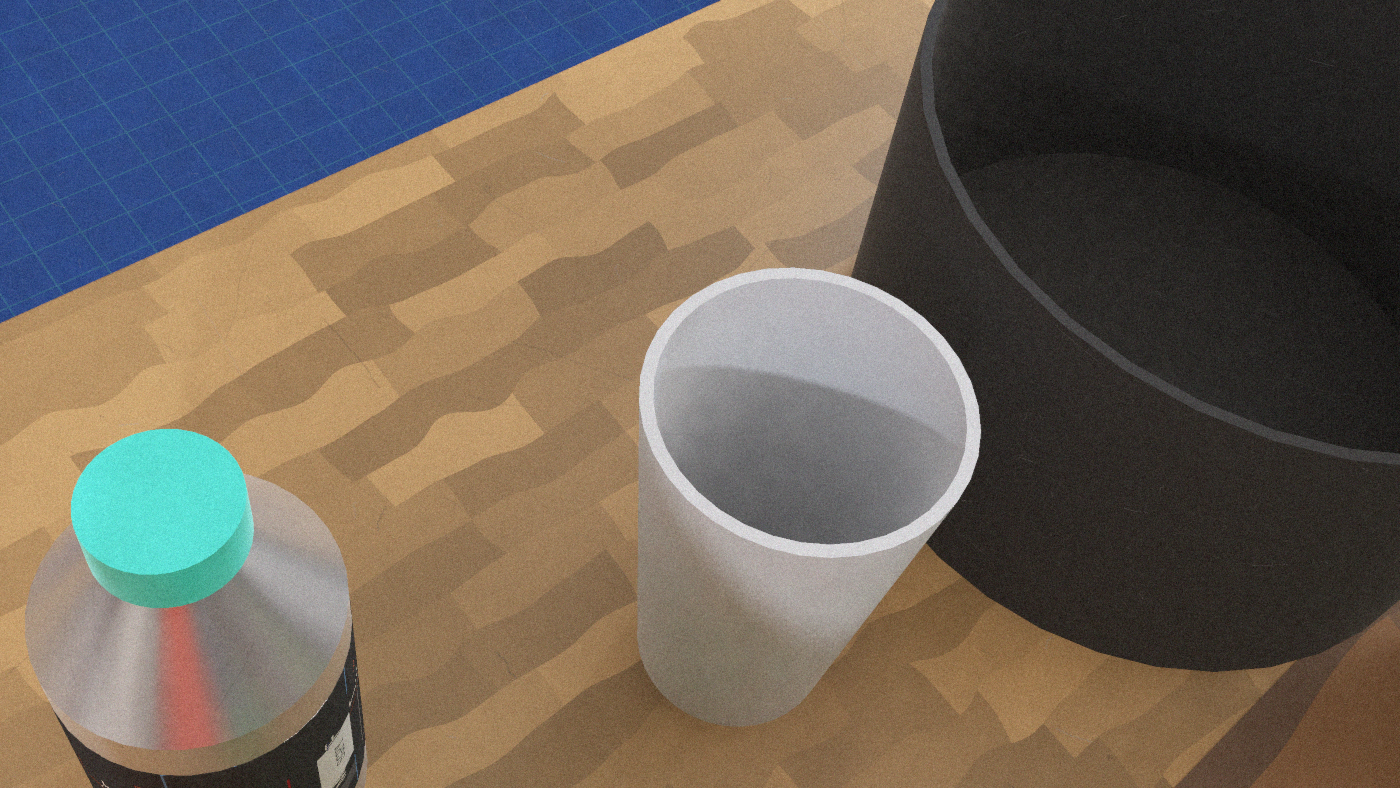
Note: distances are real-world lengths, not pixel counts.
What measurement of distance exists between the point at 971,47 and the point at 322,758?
275mm

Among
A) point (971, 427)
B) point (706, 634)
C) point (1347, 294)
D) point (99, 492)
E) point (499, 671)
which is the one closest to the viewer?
point (99, 492)

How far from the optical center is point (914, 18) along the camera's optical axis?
1.899 feet

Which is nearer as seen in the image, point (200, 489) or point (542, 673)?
point (200, 489)

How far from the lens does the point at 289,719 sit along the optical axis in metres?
0.31

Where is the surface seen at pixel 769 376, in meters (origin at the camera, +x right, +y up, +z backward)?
(0.017, 0.004, -0.380)

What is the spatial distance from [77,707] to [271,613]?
0.04 meters

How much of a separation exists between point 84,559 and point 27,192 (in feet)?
4.65

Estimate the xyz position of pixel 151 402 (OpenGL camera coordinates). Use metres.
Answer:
(-0.155, -0.002, -0.446)

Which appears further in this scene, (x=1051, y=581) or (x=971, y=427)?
(x=1051, y=581)

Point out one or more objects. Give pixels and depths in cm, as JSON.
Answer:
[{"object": "cup", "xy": [791, 457], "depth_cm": 40.3}]

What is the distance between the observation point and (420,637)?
1.369ft

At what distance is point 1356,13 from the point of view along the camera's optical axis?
47.8 cm

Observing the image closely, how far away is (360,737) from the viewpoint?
36.9cm

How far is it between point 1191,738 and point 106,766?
278 millimetres

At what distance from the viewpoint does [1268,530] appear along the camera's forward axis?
0.37 meters

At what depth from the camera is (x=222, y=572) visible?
0.934 ft

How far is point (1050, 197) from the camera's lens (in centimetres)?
53.1
